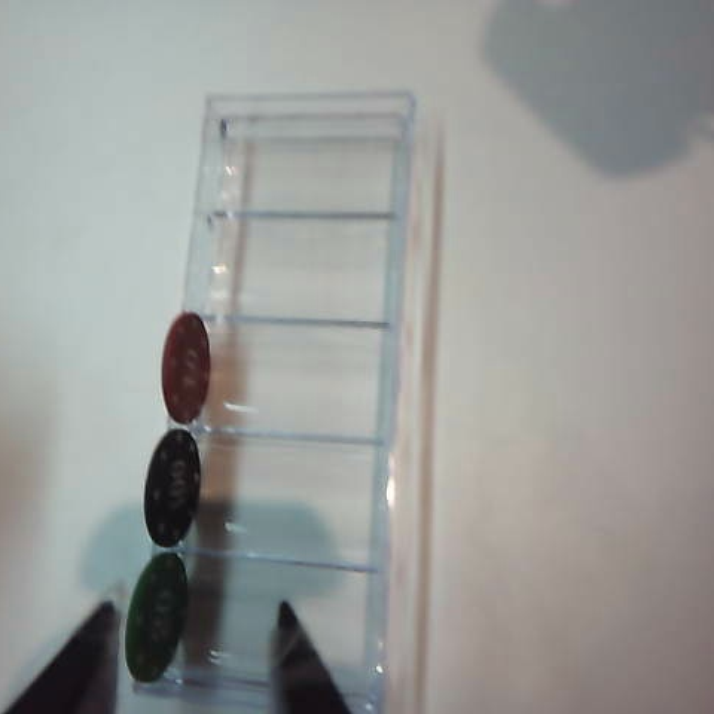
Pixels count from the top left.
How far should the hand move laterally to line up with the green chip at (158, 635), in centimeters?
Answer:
For the fingers to line up with the green chip at (158, 635), the hand should shift 2.3 centimeters left.
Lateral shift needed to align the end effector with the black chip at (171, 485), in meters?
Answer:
The TCP must translate sideways to align with the black chip at (171, 485), by 0.020 meters left.
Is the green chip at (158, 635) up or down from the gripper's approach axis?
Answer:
For pointing at the green chip at (158, 635), the required vertical shift in gripper coordinates is down.
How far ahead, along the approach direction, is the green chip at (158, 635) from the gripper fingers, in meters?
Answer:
The approach depth from the fingertips to the green chip at (158, 635) is about 0.077 meters.
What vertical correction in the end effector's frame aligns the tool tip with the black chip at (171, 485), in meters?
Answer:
The TCP, moving up or down in the end effector's frame to center on the black chip at (171, 485), needs to go 0.061 meters down.
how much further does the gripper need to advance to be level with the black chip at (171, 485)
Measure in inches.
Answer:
Ignoring sideways offset, the black chip at (171, 485) is ahead of the fingertips along the gripper's pointing direction by 4.1 inches.
